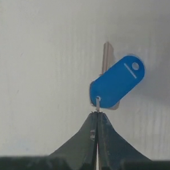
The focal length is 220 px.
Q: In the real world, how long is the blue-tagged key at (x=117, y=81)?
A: 4.7 cm
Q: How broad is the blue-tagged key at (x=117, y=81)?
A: 2.1 cm
